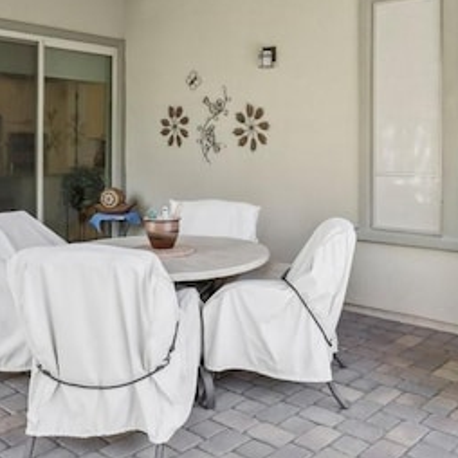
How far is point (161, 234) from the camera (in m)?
3.39
